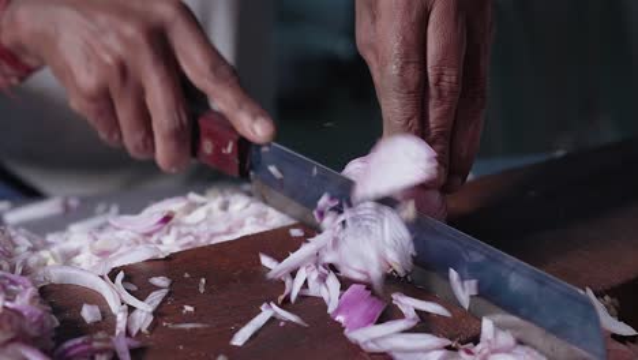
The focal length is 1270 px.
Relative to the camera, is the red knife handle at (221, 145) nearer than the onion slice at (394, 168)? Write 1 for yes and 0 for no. 0
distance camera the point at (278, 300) 57.7 cm
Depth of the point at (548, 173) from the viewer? 74.3 cm
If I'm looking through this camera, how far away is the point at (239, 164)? 70.2 cm
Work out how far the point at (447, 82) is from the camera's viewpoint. 61.9 cm
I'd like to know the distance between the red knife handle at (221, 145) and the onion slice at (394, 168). 14.5 cm
